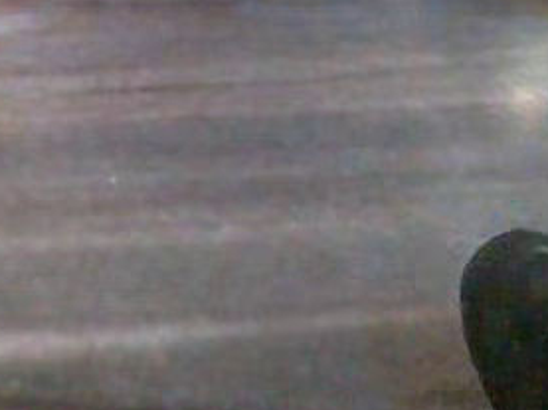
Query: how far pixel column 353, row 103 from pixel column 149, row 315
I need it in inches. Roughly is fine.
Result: They're about 3 inches apart.
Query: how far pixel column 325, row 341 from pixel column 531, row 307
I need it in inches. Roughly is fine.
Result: They're about 2 inches apart.
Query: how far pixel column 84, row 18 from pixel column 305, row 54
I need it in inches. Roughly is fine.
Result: They're about 2 inches apart.
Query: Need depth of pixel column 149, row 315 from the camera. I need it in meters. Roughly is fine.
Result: Looks like 0.13 meters.
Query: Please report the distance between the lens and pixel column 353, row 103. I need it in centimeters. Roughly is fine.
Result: About 17 centimeters.
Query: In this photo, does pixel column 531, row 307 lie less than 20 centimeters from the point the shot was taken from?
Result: yep
